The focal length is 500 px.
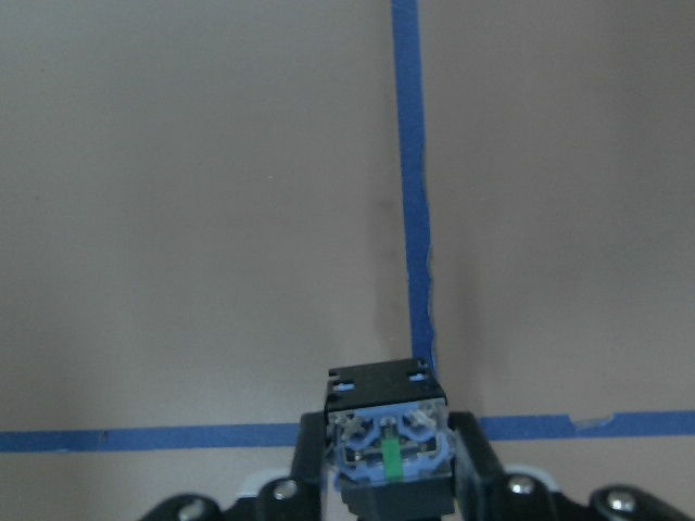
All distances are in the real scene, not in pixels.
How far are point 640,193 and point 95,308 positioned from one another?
0.218 meters

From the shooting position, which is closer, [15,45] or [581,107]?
[581,107]

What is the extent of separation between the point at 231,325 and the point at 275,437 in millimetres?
50

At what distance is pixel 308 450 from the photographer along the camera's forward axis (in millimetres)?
133

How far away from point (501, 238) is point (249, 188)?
0.099 m

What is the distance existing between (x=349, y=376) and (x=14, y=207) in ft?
0.528

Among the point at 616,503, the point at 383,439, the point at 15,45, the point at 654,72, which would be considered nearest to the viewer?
the point at 616,503

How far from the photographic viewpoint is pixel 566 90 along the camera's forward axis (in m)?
0.182

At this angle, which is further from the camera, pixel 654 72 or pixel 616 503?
pixel 654 72

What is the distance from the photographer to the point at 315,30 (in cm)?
19.0

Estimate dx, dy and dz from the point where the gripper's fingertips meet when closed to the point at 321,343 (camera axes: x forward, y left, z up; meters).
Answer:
(0.041, 0.023, 0.025)

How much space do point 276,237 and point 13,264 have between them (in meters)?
0.115

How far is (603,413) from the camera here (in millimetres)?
192

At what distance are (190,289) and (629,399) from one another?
176 millimetres

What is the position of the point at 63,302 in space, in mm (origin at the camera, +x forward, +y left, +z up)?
(212, 120, -17)

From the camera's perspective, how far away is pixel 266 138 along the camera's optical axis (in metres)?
0.196

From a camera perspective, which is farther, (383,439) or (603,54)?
(603,54)

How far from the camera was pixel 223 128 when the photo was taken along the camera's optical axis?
0.648 ft

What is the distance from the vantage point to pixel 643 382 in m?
0.189

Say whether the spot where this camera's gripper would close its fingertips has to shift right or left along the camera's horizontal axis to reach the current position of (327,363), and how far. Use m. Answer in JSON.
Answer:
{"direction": "left", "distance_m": 0.021}

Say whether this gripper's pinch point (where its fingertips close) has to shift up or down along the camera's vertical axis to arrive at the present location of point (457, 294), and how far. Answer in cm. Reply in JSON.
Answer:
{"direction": "up", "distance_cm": 4.5}

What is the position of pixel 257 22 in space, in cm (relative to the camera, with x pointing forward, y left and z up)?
(19.2, 3.5, 9.2)

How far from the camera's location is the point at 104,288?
0.210 meters

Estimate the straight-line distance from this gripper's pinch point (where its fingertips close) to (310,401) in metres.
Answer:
0.052

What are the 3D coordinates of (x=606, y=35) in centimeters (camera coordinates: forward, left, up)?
(17.9, -9.2, 8.1)

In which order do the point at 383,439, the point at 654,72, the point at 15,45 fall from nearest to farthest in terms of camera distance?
the point at 383,439
the point at 654,72
the point at 15,45

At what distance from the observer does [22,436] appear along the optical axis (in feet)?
0.724
